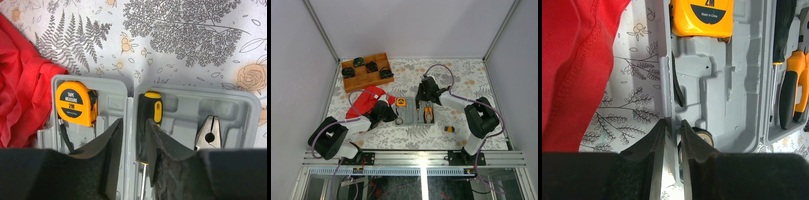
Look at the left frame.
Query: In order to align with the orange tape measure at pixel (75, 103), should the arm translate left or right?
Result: left
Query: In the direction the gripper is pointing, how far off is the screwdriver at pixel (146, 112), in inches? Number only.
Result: 0.9
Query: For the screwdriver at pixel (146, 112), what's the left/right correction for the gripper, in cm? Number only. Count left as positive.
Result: -1.4
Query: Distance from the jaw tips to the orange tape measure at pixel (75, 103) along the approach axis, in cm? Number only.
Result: 5.5
